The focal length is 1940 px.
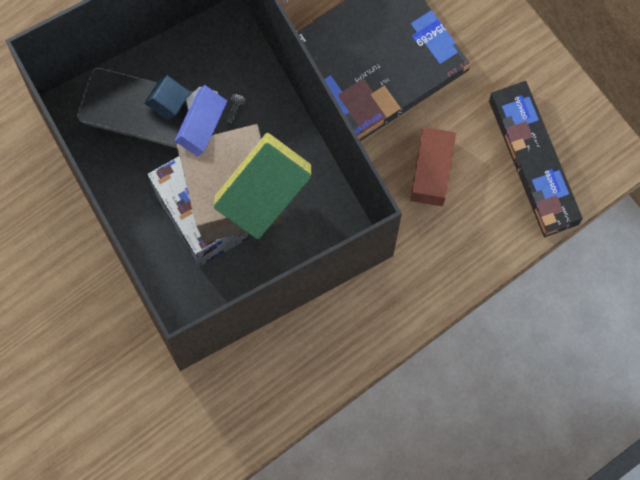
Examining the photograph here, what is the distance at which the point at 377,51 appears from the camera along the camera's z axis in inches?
96.08

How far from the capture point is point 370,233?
2208mm

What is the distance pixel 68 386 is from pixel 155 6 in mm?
476

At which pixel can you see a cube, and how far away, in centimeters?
(167,97), 232.7 centimeters

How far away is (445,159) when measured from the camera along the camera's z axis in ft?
7.85

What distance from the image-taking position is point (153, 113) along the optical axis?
2.37 meters

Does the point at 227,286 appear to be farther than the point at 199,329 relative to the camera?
Yes

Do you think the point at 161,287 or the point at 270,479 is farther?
the point at 270,479

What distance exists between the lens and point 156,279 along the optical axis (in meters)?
2.40

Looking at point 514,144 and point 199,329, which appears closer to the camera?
point 199,329

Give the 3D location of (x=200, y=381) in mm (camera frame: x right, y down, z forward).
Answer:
(-146, 173, 2374)

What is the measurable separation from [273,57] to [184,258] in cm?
28.3

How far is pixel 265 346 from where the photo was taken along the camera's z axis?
2384 millimetres

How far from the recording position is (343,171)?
2416mm

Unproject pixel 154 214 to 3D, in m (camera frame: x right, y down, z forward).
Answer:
(-0.206, -0.032, 2.418)

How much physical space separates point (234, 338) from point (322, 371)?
4.55 inches

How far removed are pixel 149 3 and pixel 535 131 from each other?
50.1cm

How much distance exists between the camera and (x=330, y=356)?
238.2 centimetres
